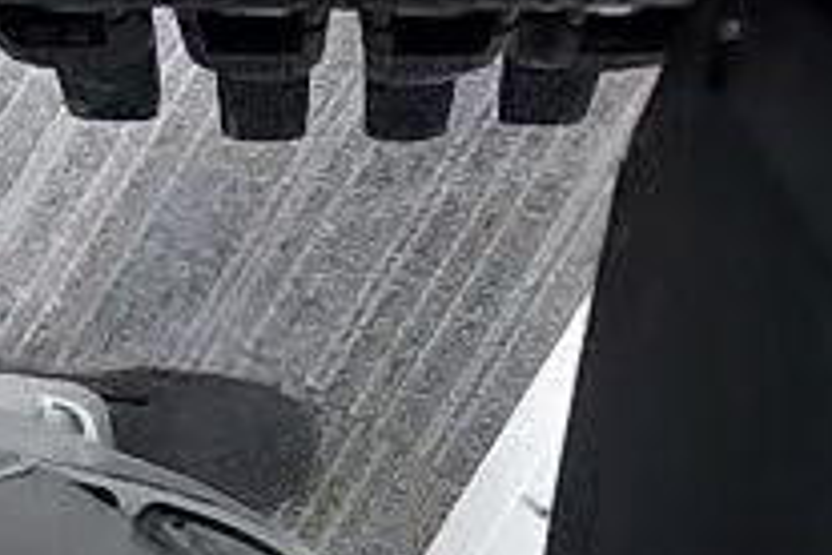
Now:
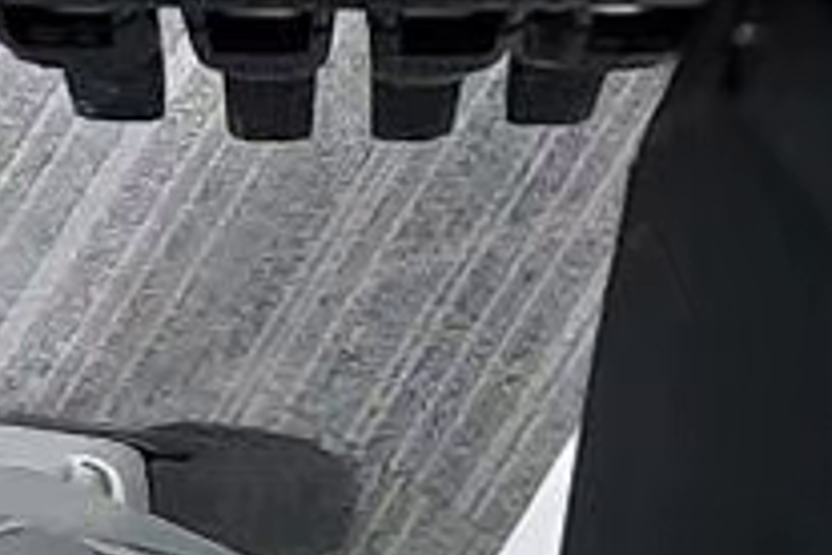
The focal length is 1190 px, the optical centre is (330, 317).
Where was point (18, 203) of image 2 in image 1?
out of view
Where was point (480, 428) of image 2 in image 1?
[440, 374]
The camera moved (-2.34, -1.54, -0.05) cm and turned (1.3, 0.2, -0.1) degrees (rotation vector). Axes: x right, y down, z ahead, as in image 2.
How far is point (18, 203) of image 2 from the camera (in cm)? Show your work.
Same point in image 1: out of view, so can't triangulate
Depth ~ 61.7 cm
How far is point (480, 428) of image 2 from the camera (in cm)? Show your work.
Same point in image 1: (440, 374)
Lens distortion: small
Without the rotation = (440, 374) rotated by (-1.3, -0.2, 0.1) degrees = (436, 401)
Shift in x = 436 - 480 = -44 px
Pixels from centre = 436 - 330 = 106 px
Depth = (focal length * move right - pixels from centre * move ahead) / shift = (1190 * (-2.34) - 106 * (-0.05)) / (-44) = (-2784.6 - (-5.3)) / (-44) = -2779.3 / (-44) = 63.2 cm
